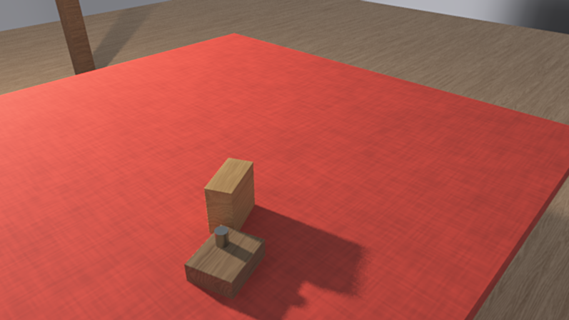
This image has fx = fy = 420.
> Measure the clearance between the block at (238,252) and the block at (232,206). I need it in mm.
Around 7 mm
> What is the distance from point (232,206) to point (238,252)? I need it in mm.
Around 55 mm
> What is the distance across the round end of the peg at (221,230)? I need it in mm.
Around 15 mm
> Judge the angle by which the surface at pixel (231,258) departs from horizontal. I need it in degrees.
Around 0 deg
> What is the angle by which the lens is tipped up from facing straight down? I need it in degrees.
Around 59 deg
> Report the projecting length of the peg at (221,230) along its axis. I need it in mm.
Around 18 mm
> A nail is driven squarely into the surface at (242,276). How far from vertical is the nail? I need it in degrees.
Around 89 deg
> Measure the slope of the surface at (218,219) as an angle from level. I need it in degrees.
Around 90 deg
